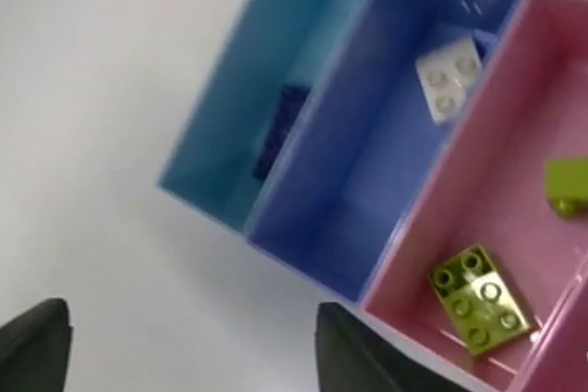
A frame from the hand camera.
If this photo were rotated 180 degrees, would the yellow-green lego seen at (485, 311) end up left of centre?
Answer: yes
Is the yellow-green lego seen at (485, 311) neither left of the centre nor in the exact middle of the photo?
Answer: yes
